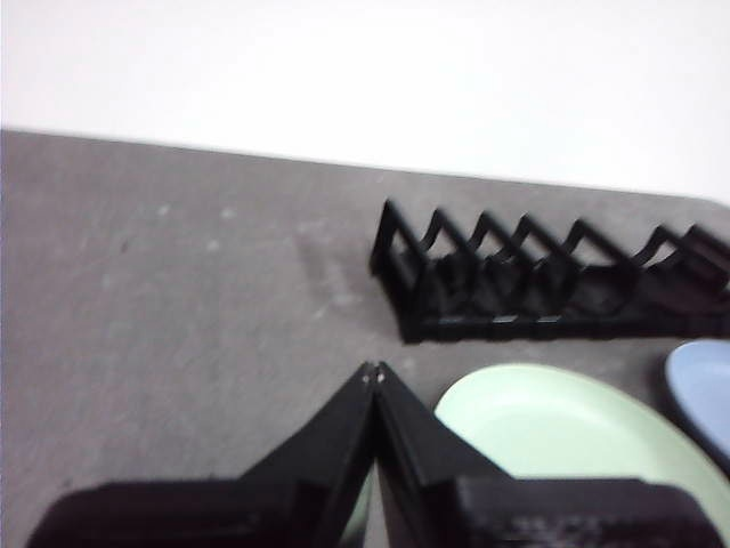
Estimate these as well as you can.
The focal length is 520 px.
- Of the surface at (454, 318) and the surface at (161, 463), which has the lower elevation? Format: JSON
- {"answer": "surface at (161, 463)"}
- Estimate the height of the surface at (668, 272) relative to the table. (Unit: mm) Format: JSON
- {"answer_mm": 28}
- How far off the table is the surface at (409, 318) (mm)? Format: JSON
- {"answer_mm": 20}
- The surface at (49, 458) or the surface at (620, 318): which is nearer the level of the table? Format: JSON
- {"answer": "surface at (49, 458)"}
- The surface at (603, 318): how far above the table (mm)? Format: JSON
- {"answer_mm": 21}
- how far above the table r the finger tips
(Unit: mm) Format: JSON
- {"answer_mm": 171}
